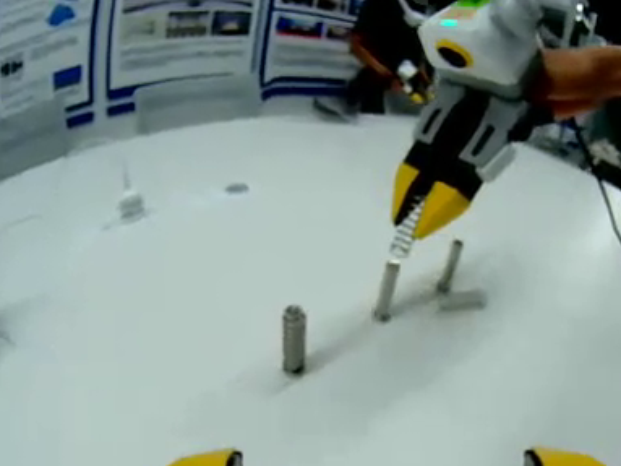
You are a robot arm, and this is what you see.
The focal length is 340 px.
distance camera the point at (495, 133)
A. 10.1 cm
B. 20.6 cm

B

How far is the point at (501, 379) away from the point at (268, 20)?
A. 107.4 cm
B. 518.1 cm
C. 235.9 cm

C

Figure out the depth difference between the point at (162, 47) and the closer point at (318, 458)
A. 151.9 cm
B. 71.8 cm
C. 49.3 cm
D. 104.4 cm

A

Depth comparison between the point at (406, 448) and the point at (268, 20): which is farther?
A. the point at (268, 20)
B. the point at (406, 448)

A

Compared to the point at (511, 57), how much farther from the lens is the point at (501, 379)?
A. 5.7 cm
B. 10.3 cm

A

